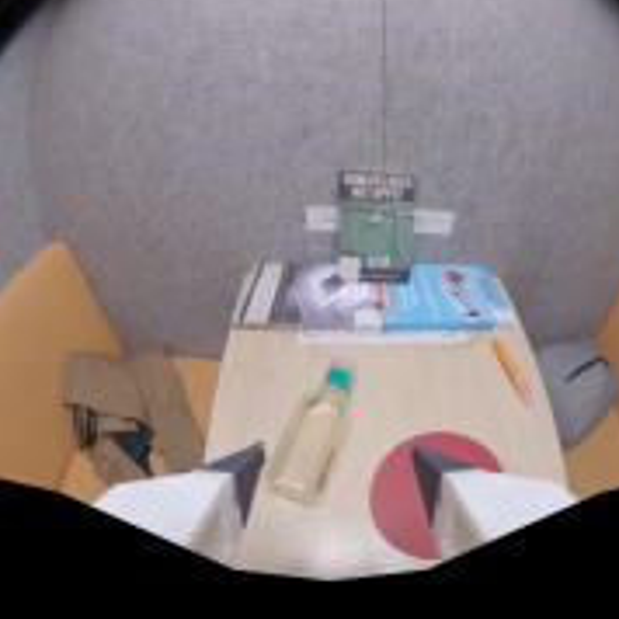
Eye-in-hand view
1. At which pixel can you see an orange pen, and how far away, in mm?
(509, 370), 399mm
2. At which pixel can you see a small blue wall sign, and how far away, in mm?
I can't tell, because I don't see any small blue wall sign.
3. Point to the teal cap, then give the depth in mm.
(339, 377), 379mm
